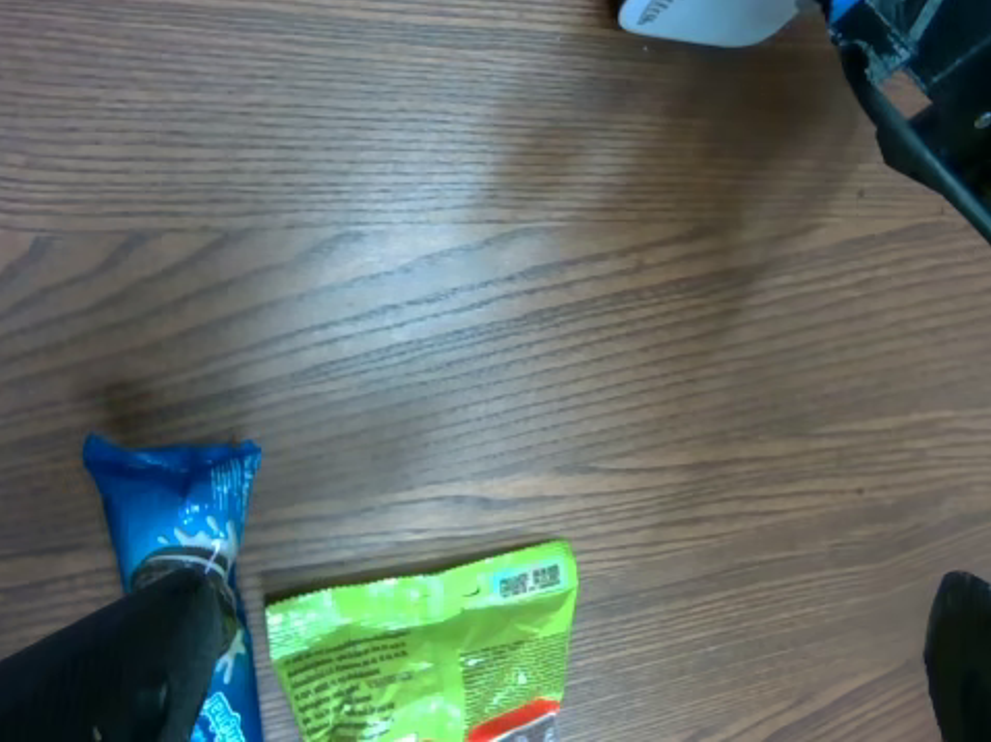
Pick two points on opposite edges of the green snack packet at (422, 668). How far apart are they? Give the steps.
Physical size ≈ 13.1 cm
Endpoints: (289, 696), (567, 638)
Size in the image = √((567 − 289)² + (696 − 638)²) = 284 px
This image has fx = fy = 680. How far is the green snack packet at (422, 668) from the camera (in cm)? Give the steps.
Distance from the camera = focal length × physical size ÷ size in the image = 680 × 13.1 ÷ 284 = 31.4 cm
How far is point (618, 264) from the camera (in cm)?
34.4
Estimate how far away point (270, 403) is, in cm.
28.9
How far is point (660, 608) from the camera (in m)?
0.366
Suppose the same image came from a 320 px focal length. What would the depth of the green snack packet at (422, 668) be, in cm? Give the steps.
Distance from the camera = focal length × physical size ÷ size in the image = 320 × 13.1 ÷ 284 = 14.8 cm
